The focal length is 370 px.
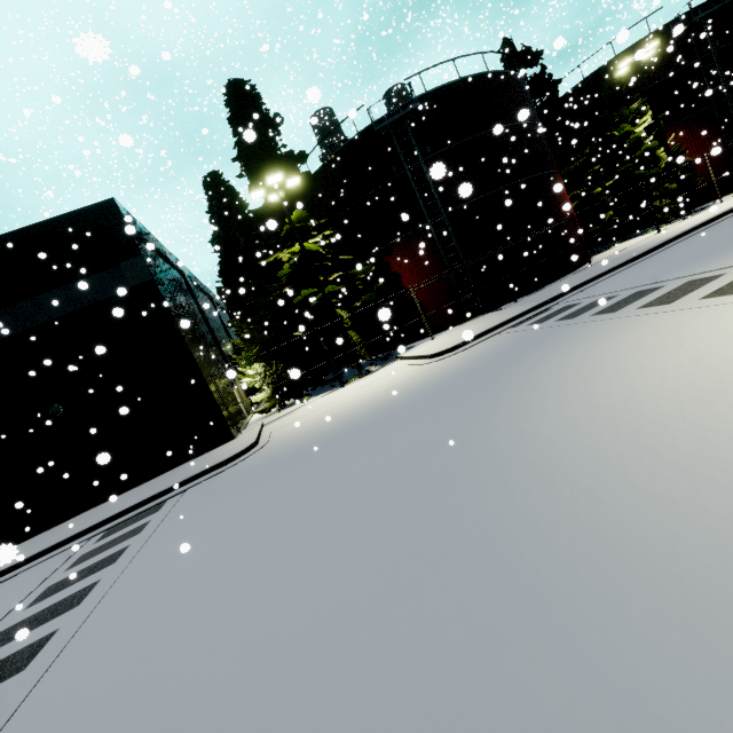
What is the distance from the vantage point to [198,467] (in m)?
12.9

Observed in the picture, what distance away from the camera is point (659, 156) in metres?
24.5

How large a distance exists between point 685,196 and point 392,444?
26983mm

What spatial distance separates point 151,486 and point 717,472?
1553 centimetres

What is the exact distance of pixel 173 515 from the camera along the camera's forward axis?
30.7 ft

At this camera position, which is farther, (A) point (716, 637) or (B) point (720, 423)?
(B) point (720, 423)

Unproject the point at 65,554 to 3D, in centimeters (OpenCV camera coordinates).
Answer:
(-854, 535, 1041)

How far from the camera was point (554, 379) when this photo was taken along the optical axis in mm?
6805

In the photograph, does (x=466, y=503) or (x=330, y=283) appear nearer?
(x=466, y=503)

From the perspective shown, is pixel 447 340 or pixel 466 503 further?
pixel 447 340

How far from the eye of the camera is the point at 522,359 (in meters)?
9.07

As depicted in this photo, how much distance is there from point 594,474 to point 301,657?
10.7 ft

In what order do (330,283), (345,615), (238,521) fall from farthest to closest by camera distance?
(330,283)
(238,521)
(345,615)

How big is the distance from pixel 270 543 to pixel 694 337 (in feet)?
24.2

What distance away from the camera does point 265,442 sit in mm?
13094

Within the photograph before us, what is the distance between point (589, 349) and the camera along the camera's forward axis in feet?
24.8

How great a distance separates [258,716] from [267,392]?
19.3 meters

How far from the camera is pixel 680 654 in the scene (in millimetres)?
2016

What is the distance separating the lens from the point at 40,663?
5.10m

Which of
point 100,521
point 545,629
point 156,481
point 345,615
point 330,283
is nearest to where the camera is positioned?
point 545,629

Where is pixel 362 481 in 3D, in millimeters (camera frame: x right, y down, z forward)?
(-67, 1937, 6168)

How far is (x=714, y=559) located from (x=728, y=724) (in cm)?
105

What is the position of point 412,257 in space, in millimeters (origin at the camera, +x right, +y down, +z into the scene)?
(2713, -6398, 21438)
